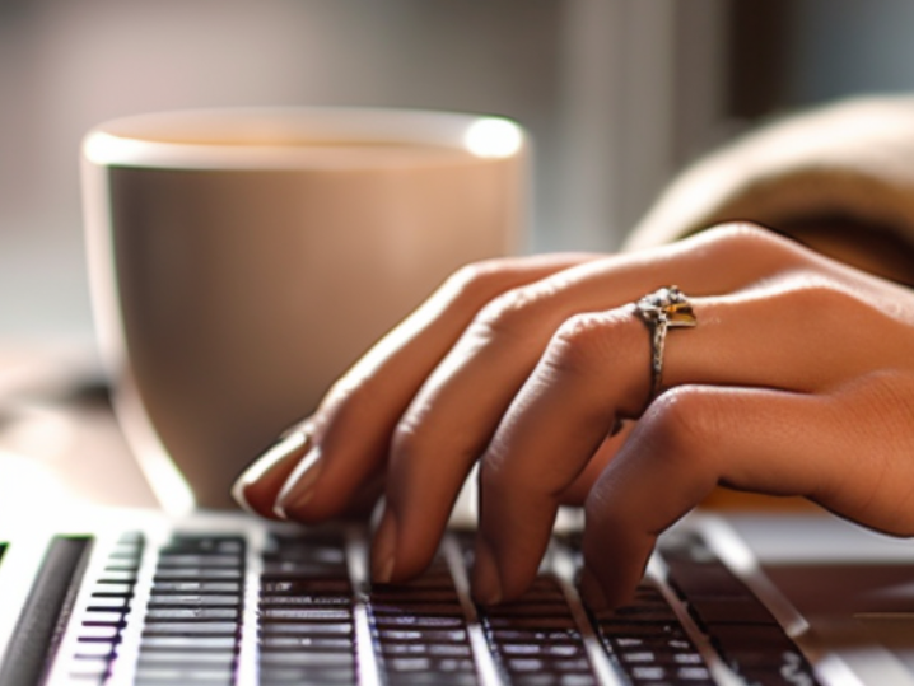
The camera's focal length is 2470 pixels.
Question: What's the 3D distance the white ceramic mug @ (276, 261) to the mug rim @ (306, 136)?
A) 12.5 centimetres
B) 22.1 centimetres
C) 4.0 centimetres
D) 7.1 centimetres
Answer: D) 7.1 centimetres

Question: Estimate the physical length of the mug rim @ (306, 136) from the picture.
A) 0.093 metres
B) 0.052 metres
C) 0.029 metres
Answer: A) 0.093 metres

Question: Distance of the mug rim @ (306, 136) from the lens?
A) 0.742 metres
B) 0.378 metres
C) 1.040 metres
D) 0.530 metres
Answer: D) 0.530 metres

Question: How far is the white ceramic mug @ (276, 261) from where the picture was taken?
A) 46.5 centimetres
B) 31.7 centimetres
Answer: A) 46.5 centimetres

